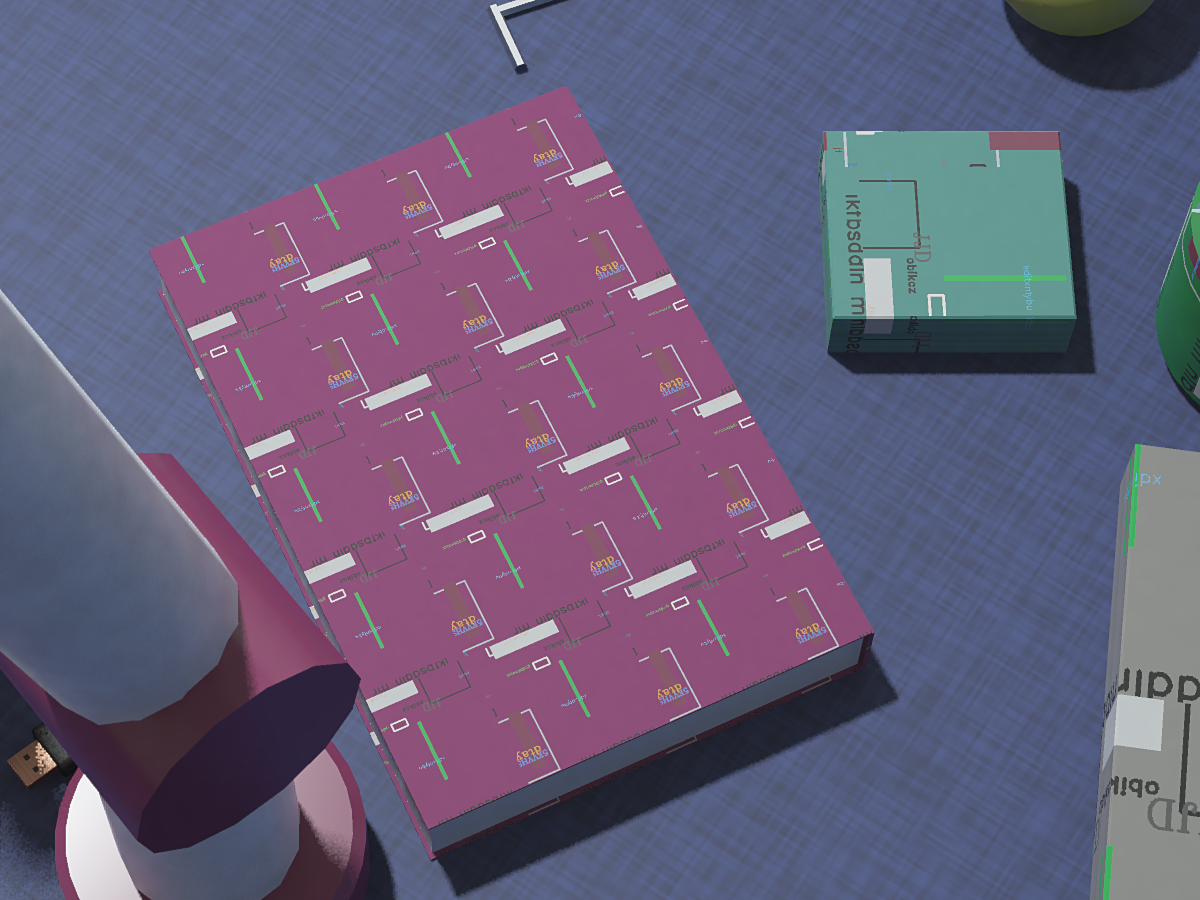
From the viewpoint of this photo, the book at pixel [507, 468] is 1074 millimeters away.
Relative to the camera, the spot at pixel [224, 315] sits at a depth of 1099 millimeters.
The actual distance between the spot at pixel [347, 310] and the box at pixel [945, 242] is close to 210 millimeters.
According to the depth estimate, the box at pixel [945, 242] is 1122 millimeters from the camera.
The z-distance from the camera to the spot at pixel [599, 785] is 1055 millimeters.
